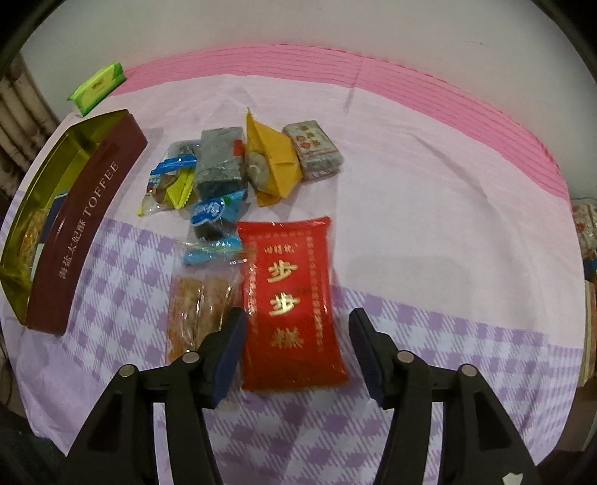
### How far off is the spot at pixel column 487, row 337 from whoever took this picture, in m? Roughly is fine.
Somewhere near 0.13 m.

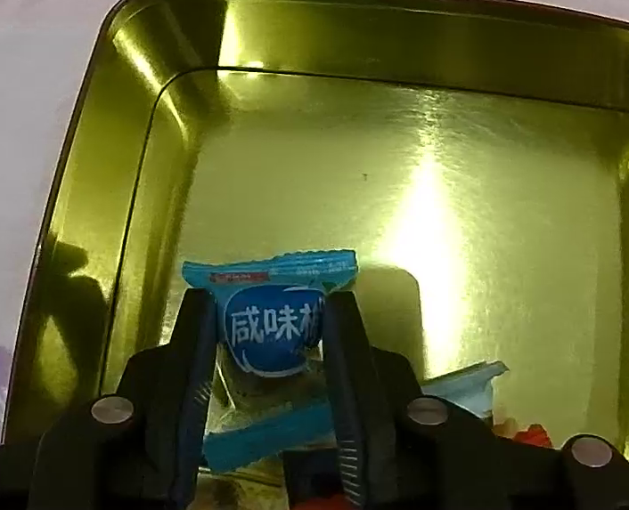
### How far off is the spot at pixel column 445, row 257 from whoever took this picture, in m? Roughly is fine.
Somewhere near 0.15 m.

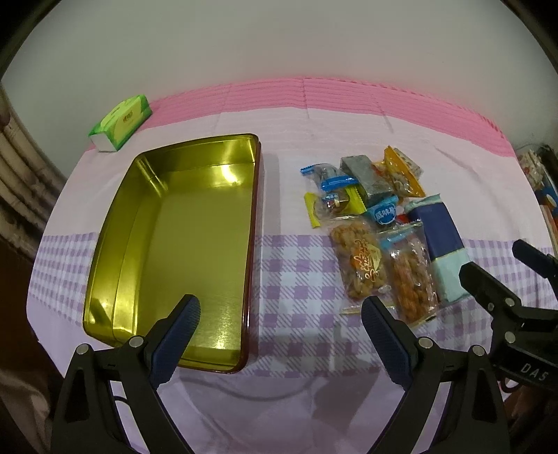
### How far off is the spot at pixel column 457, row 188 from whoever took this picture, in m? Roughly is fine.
Somewhere near 0.23 m.

